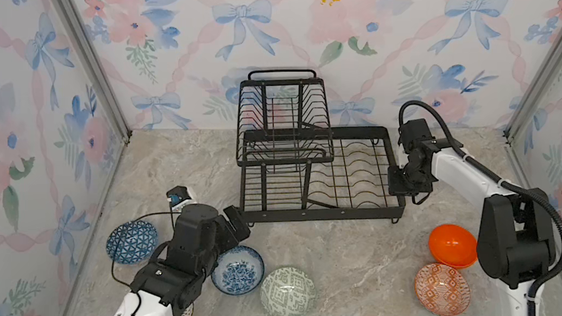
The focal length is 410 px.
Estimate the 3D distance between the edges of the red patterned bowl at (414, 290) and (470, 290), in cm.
11.8
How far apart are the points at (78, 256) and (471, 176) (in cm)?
93.5
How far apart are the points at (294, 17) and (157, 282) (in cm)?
69.9
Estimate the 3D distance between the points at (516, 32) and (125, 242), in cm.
109.2
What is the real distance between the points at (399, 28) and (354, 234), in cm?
52.2
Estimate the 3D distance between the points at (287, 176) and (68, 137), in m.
0.552
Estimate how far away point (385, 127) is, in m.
1.139
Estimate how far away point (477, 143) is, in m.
1.205
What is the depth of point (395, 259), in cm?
97.0
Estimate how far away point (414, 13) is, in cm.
96.9
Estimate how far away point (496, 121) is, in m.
1.238
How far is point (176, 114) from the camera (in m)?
1.214
